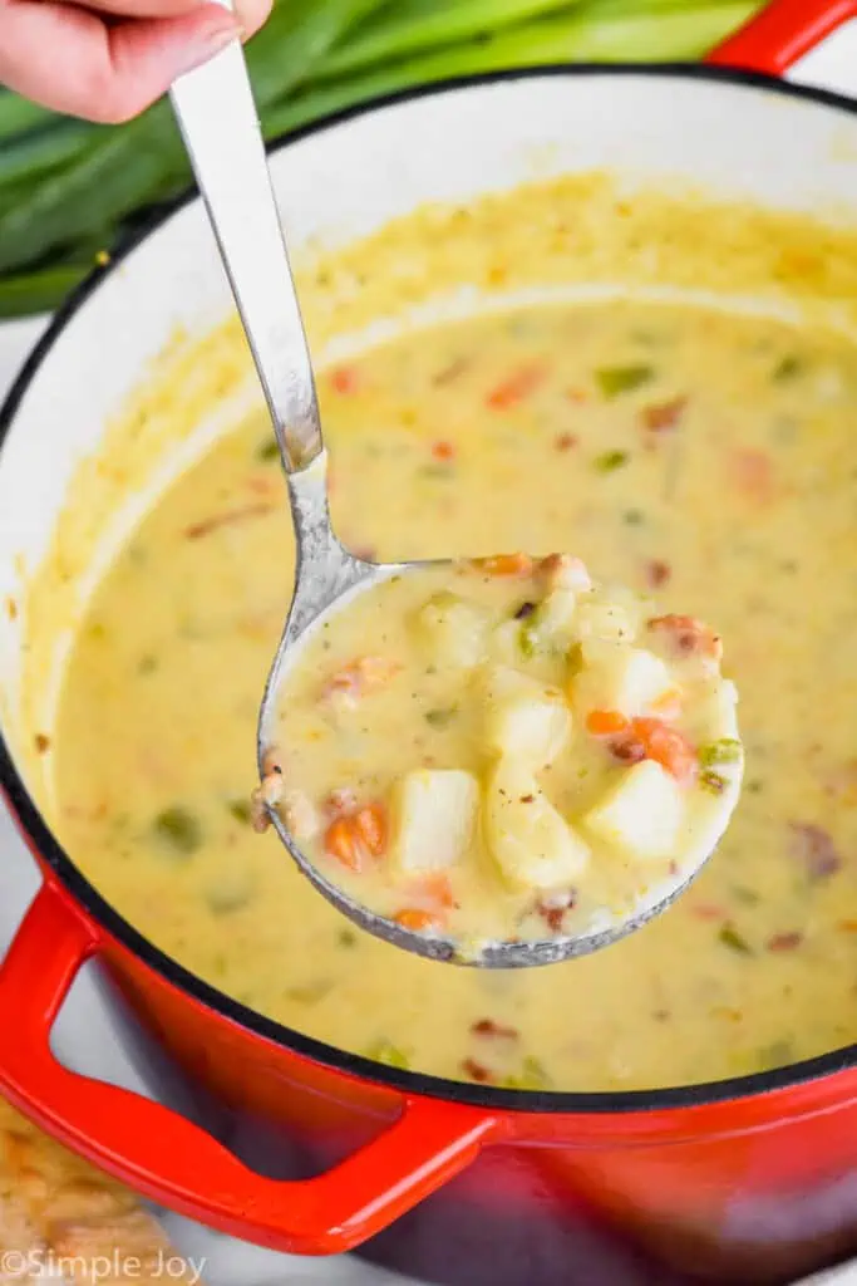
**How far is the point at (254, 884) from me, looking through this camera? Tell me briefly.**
55.2 cm or so.

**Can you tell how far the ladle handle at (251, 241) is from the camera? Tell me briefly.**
Roughly 48.0 cm from the viewpoint.

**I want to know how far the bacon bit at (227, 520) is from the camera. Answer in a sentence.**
It's roughly 63.7 cm from the lens.

